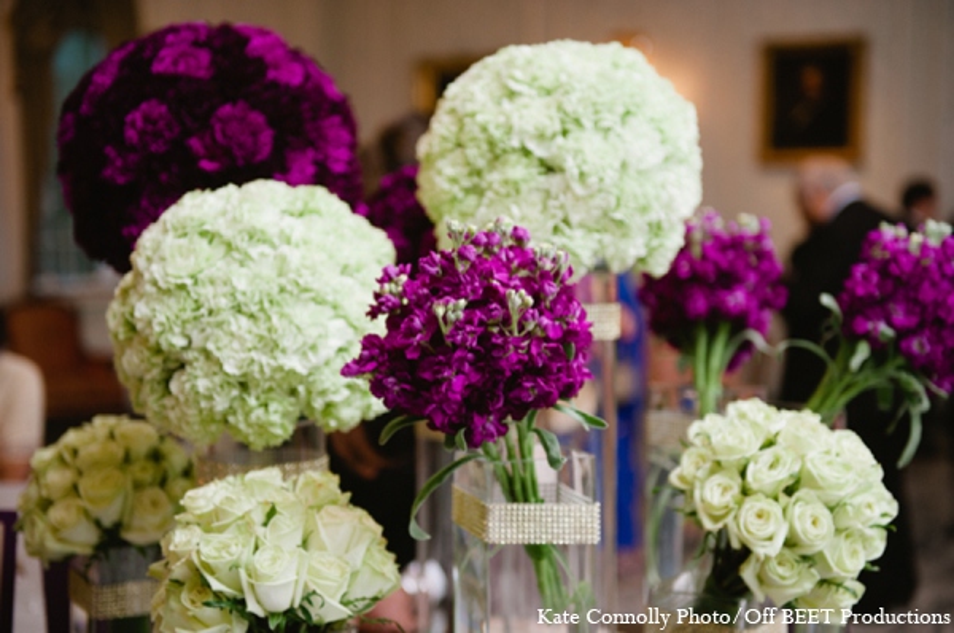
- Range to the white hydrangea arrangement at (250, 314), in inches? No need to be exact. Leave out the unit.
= 54
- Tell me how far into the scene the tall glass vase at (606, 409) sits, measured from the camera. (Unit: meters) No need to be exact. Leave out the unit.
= 1.65
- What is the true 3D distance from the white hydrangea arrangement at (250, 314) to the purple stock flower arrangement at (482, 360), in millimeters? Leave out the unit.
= 233
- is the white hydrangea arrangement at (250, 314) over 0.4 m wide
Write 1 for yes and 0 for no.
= 0
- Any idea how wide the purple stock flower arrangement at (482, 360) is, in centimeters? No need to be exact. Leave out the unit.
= 20
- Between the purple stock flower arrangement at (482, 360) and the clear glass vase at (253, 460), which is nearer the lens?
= purple stock flower arrangement
